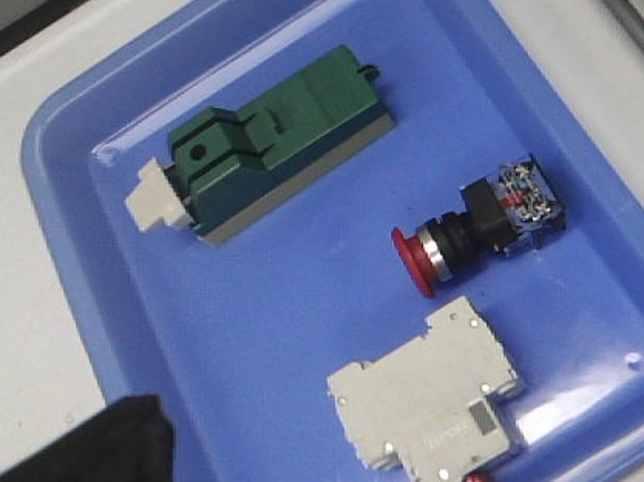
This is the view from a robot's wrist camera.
I'm curious how wide the white block at x=434, y=416 is.
Answer: 7.4 centimeters
Please tell me the depth of the blue tray as seen from the camera.
Answer: 42.3 centimeters
Distance from the green block at x=271, y=139 to the blue tray at x=77, y=145?
Answer: 12.8 centimeters
Distance of the green block at x=271, y=139 from the lens?
Answer: 37.1 centimeters
